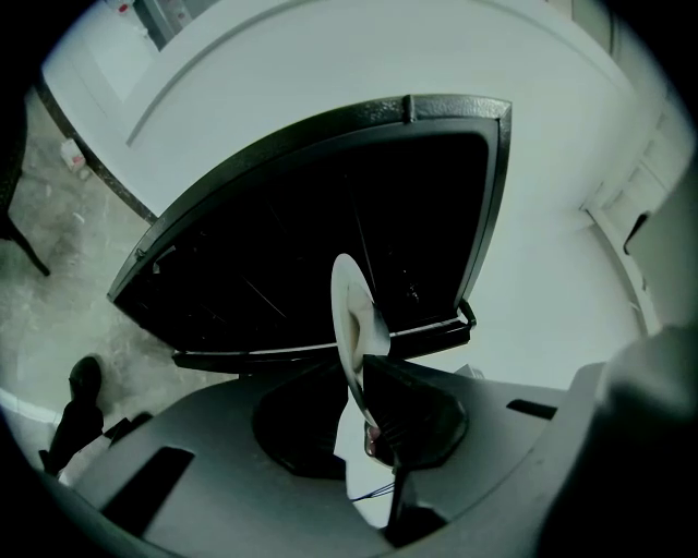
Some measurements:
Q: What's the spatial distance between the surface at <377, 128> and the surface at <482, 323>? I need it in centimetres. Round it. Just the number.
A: 79
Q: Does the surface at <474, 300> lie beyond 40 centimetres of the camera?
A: yes
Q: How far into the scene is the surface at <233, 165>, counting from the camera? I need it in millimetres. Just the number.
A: 106
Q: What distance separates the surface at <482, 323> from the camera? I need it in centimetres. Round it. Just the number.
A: 59
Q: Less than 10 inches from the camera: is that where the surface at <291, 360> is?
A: no
